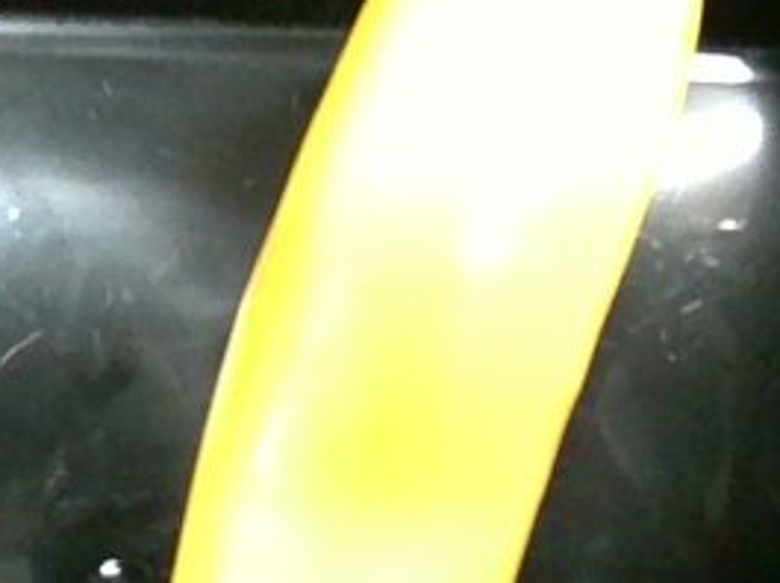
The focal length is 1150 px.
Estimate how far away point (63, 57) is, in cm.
22.2
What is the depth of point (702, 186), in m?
0.225
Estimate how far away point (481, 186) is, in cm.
11.0
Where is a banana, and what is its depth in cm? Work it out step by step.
Position in the image: (451, 239)
Edge pixels: (228, 356), (560, 433)
Span in pixels = sqrt((560 - 228)^2 + (433 - 356)^2) = 341 px
True span ≈ 3.5 cm
Depth = focal length * true span / span in pixels = 1150 * 3.5 / 341 = 11.8 cm
